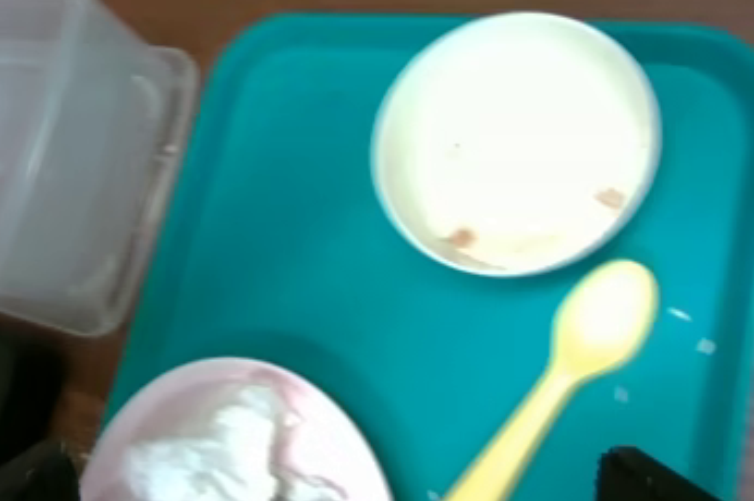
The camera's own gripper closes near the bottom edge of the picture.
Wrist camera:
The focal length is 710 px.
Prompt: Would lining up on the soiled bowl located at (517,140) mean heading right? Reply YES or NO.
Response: YES

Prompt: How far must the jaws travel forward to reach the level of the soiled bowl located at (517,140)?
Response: That'd be 9.9 inches.

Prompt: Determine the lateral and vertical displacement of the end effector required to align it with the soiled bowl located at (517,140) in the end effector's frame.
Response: It's 3.4 inches right and 1.3 inches down in the gripper's frame.

